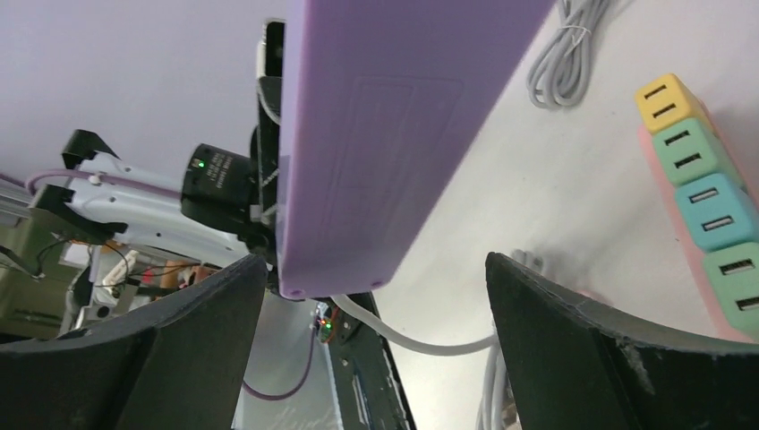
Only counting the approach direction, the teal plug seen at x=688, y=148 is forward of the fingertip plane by 8.9 centimetres.
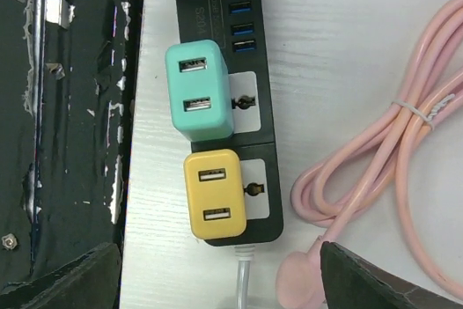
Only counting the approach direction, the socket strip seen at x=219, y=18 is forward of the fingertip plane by 13.6 centimetres.
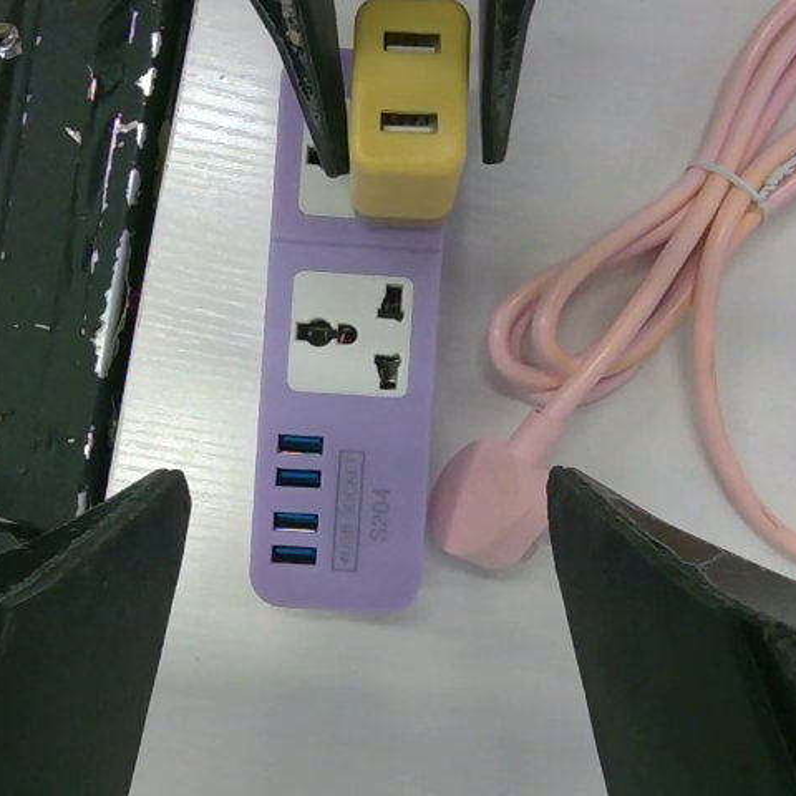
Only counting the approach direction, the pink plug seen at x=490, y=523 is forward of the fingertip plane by 2.0 centimetres.
